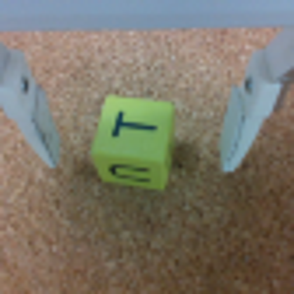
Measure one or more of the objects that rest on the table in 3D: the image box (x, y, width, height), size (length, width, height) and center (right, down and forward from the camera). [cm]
1. yellow-green letter cube: [91, 94, 84, 95], [6.1, 3.8, 3.5], [-0.3, -1.3, 19.8] cm

